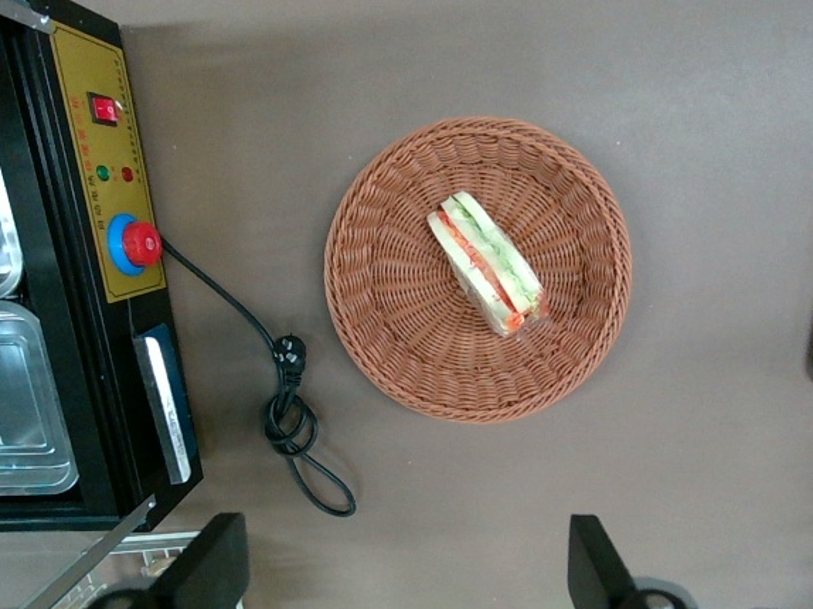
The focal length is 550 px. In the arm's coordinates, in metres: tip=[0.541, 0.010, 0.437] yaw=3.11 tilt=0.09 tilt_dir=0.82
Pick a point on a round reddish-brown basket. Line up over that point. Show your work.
Round reddish-brown basket: at (410, 326)
Where the gripper would land: (463, 303)
Gap right in the image ≈ -0.057 m
Gap up in the image ≈ -0.025 m
Image right, in the arm's axes = (cos(yaw), sin(yaw)) = (cos(3.11), sin(3.11)) = (-1.000, 0.032)
Image up, in the arm's axes = (-sin(yaw), cos(yaw)) = (-0.032, -1.000)
Move = gap right * image right + gap up * image up = -0.057 * (-1.000, 0.032) + (-0.025) * (-0.032, -1.000) = (0.058, 0.023) m
Goal = tip + move = (0.541, 0.010) + (0.058, 0.023) = (0.599, 0.033) m
Distance to move = sqrt(0.058^2 + 0.023^2) = 0.062 m
Lined up before the move (within 0.02 m)? 0.062 >= 0.02, so no
